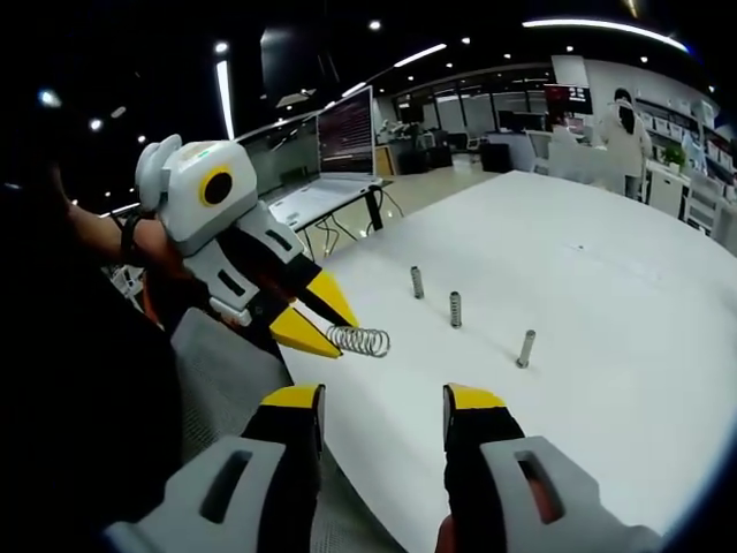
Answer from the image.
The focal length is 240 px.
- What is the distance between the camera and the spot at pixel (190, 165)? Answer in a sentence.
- The depth is 0.100 m.
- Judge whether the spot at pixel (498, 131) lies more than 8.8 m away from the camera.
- No.
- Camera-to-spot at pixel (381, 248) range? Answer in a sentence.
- The spot at pixel (381, 248) sits about 0.595 m away.
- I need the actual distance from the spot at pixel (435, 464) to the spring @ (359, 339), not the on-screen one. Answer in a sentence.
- It's about 0.169 m.
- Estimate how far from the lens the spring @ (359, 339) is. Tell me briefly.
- Looks like 0.145 m.
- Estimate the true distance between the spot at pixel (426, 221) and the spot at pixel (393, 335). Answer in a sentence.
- They're about 0.414 m apart.
